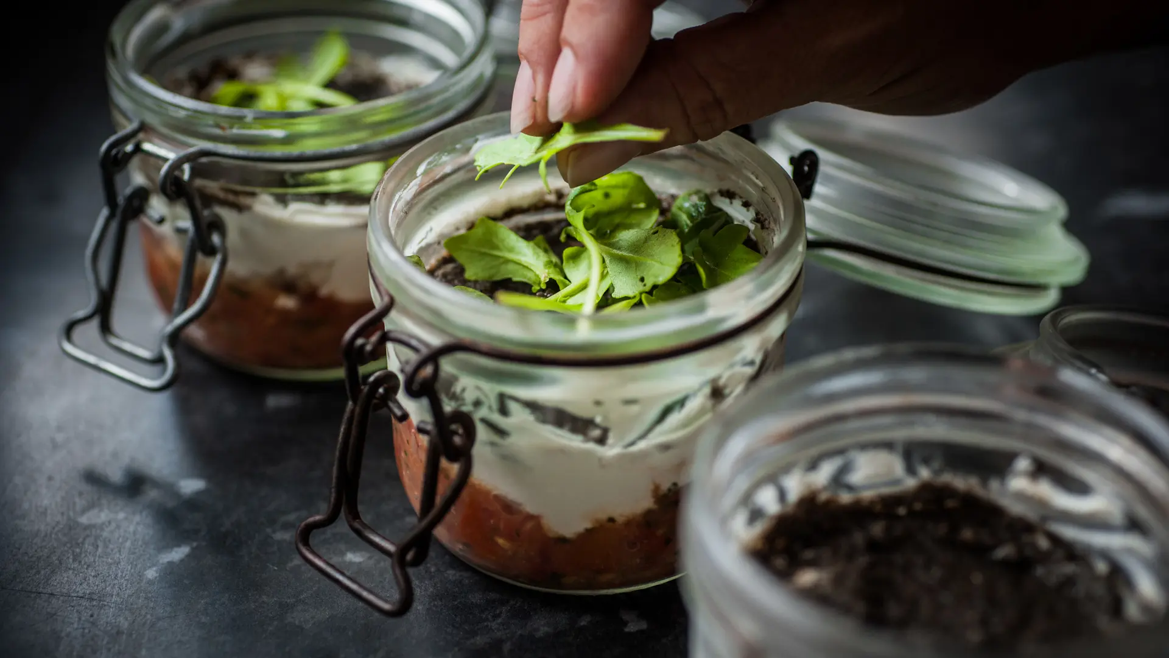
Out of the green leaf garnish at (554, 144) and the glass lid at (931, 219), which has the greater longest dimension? the glass lid
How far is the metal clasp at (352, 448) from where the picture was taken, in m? roughly 0.370 m
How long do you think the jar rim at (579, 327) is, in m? roughly 0.090 m
